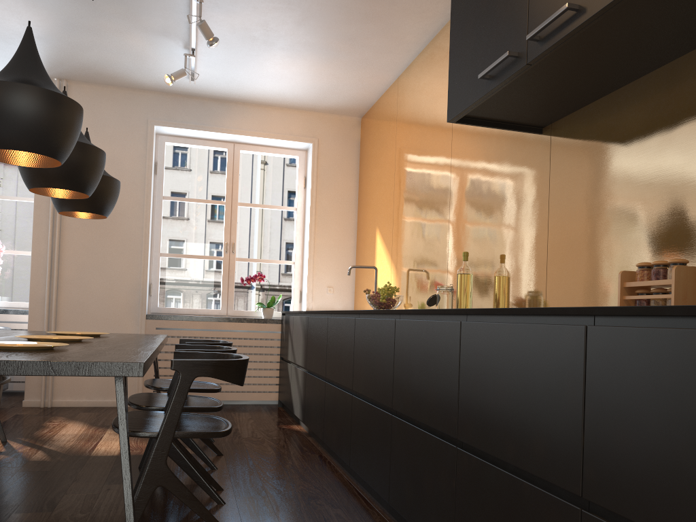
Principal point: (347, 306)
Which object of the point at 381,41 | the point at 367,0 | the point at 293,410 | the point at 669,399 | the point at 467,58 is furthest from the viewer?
the point at 293,410

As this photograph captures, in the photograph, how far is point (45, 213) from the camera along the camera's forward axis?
16.7 feet

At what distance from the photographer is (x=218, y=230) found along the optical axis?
5522 centimetres

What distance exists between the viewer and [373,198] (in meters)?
5.33

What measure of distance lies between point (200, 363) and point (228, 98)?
3857mm

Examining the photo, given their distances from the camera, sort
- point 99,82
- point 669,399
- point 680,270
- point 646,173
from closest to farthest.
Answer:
1. point 669,399
2. point 680,270
3. point 646,173
4. point 99,82

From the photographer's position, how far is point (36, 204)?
5083mm

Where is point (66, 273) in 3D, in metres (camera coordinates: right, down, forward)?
(-2.40, -0.28, 5.14)

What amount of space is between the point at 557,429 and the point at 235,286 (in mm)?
54811

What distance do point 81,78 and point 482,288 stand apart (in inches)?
155

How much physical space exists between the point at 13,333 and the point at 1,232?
191ft

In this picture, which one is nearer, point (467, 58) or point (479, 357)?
point (479, 357)

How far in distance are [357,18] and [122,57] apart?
76.6 inches

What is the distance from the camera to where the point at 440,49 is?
3994 millimetres

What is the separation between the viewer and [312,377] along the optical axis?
163 inches

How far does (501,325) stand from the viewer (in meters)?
1.68

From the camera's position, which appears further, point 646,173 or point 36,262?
point 36,262

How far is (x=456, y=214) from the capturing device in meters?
3.65

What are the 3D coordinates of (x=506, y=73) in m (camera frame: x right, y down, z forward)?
(0.57, -0.84, 2.17)

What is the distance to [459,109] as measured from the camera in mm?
2554

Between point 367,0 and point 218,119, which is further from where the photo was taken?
point 218,119

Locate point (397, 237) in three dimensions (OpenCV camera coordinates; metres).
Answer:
(0.38, -0.53, 4.67)

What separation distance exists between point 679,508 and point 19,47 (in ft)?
8.52
